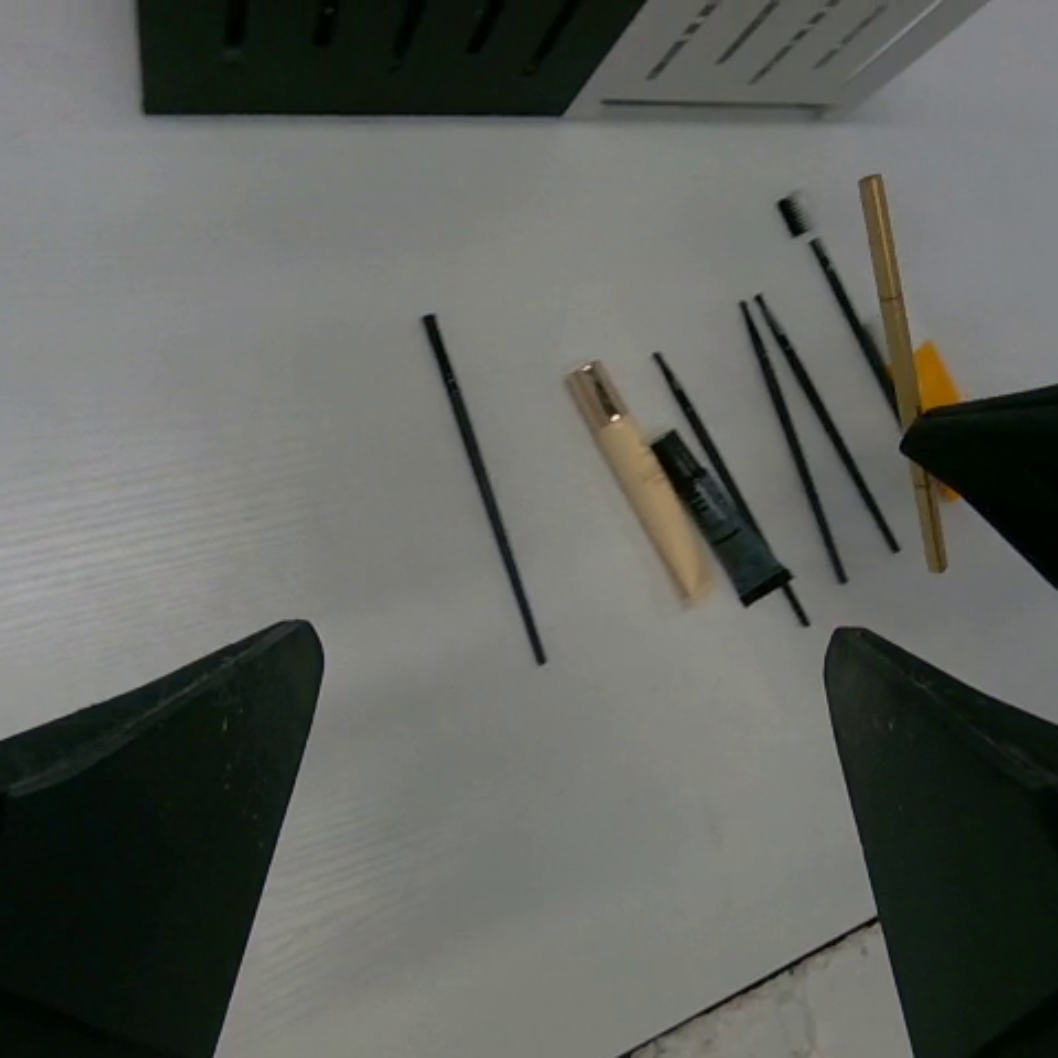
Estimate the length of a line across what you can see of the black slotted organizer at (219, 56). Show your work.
True size: about 18.4 cm
Edge pixels: (142, 58), (602, 58)
Apparent size = 602 - 142 = 460 px
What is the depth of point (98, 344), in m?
0.32
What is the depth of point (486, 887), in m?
0.36
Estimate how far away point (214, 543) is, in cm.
33.2
